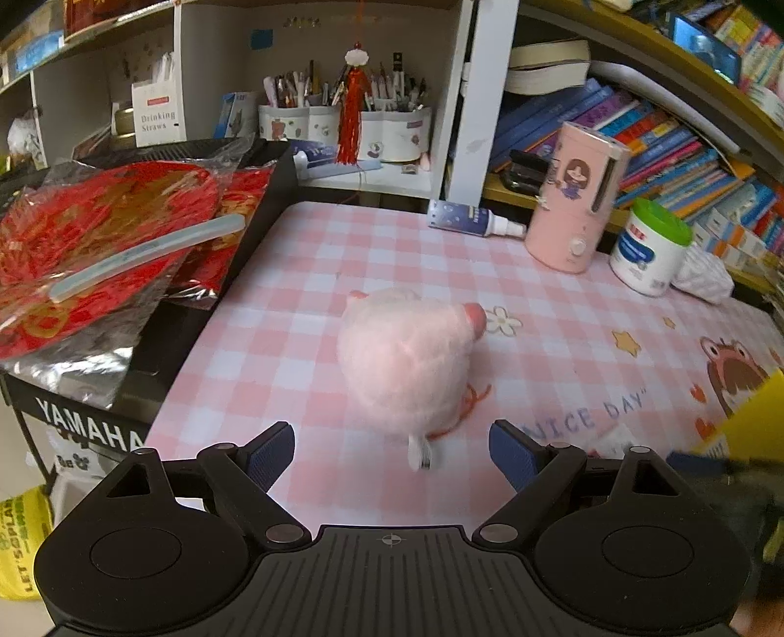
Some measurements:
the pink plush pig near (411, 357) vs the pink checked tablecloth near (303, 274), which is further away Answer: the pink checked tablecloth
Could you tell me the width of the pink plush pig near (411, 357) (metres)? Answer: 0.074 metres
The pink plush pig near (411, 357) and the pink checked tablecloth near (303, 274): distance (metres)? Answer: 0.197 metres
